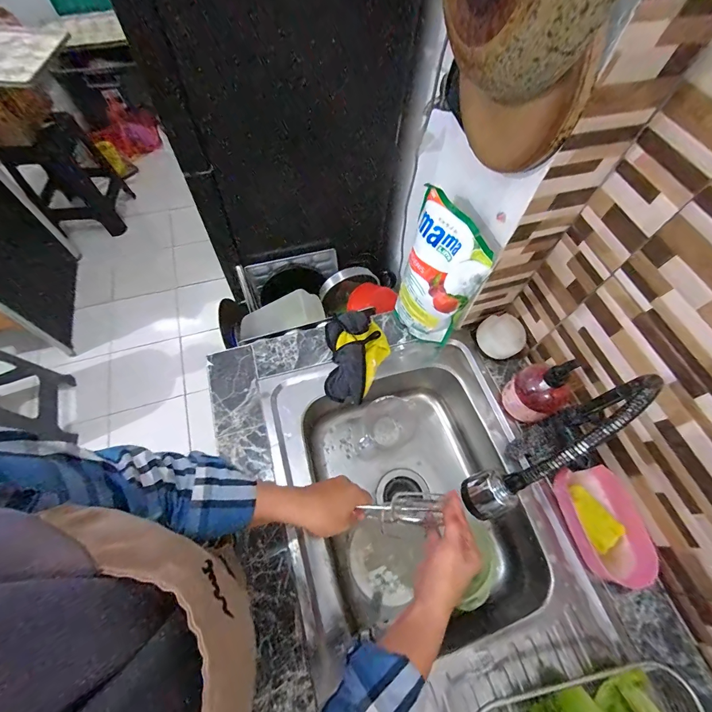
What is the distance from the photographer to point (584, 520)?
52.7 centimetres

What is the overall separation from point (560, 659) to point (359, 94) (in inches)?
46.63

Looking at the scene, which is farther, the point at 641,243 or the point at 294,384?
the point at 294,384

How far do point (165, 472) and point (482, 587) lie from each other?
491 mm

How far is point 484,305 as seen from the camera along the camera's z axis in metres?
0.636

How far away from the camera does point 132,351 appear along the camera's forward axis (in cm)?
150.9

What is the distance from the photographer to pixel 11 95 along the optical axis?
1241 mm

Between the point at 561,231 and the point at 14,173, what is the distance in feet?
7.634

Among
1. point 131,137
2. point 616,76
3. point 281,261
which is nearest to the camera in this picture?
point 616,76

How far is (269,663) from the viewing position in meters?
0.445

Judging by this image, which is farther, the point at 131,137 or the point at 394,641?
the point at 131,137

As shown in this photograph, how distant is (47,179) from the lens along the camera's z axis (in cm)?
163.6

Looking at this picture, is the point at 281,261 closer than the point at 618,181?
No

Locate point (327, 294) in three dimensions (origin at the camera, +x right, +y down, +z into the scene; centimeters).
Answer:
(-8.9, -18.8, 101.9)

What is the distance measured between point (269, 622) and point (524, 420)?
50.3 cm

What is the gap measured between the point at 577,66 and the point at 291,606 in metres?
0.701

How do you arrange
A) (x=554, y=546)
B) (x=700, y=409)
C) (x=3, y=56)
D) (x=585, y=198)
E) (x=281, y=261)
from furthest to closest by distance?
(x=3, y=56) → (x=281, y=261) → (x=554, y=546) → (x=585, y=198) → (x=700, y=409)

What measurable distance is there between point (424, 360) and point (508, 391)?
17.4 centimetres

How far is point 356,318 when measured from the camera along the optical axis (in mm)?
711

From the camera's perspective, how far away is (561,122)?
33.3 cm

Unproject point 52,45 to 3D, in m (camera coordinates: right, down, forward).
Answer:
(-1.146, -1.174, 1.260)

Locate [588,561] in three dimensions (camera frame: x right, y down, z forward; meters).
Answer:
(0.354, 0.312, 0.507)

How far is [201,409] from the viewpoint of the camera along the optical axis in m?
1.458
